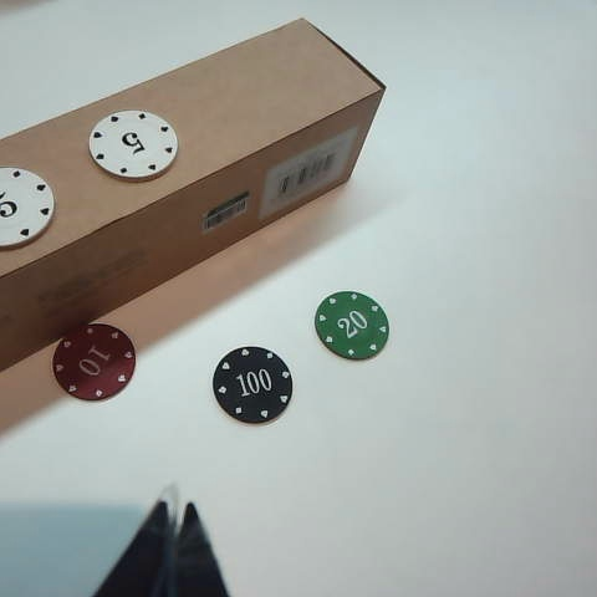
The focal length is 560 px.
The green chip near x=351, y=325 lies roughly 21 centimetres from the fingertips.
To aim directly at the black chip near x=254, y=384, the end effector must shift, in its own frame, down.
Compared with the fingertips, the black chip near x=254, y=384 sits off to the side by 2 centimetres right.
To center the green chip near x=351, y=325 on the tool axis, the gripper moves 7 centimetres right and 7 centimetres down.
